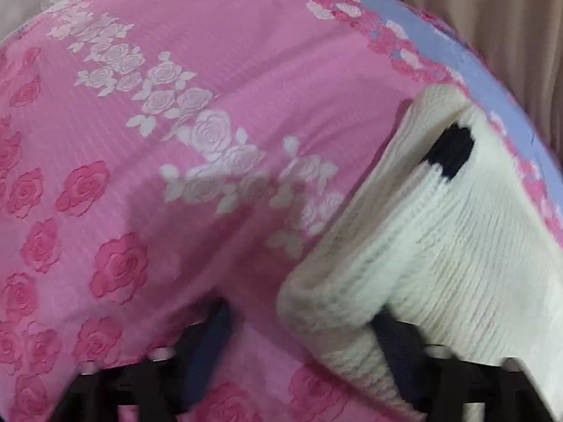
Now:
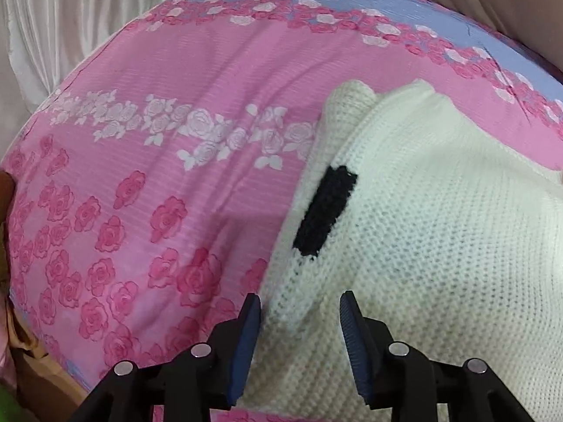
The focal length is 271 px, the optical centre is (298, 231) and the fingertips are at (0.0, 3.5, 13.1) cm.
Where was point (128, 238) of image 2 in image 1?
[63, 263]
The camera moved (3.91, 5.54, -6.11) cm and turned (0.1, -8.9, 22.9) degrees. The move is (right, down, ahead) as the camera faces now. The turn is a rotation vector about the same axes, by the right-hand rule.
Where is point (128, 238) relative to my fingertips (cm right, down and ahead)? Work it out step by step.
Match in image 1: (63, 263)
Lens distortion: too large to triangulate
Depth by eye ~ 17.6 cm
Right of the camera ~ -12.8 cm
Down from the camera ~ 0.5 cm
Offset = (right, down, depth) - fingertips = (-12.8, 0.5, 17.6) - (0.0, 3.5, 13.1) = (-12.8, -3.0, 4.5) cm
Is that point where the fingertips would close? no
